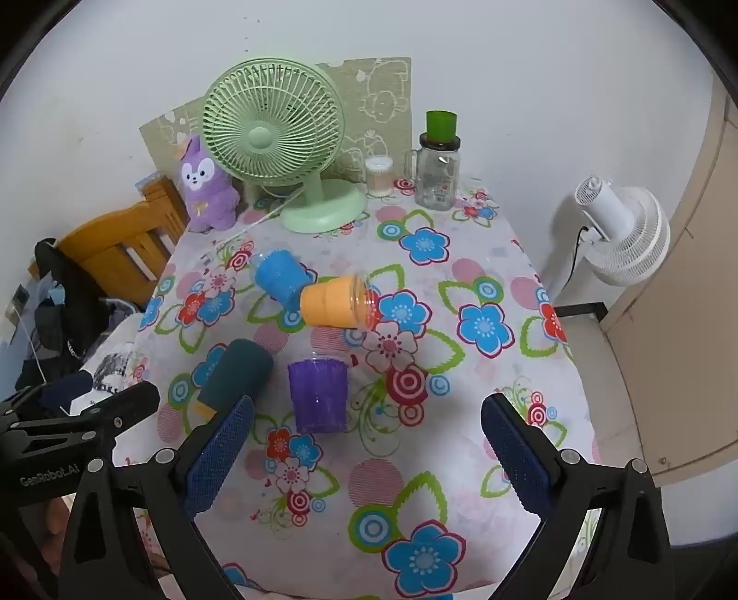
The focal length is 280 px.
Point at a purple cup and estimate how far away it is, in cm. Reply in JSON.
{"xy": [318, 382], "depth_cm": 27.1}
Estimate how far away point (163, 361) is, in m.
0.372
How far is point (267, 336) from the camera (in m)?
0.382
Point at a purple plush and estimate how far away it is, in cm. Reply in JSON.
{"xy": [211, 199], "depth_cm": 48.6}
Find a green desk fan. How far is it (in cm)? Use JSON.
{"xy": [272, 115], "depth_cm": 27.9}
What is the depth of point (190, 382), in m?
0.348
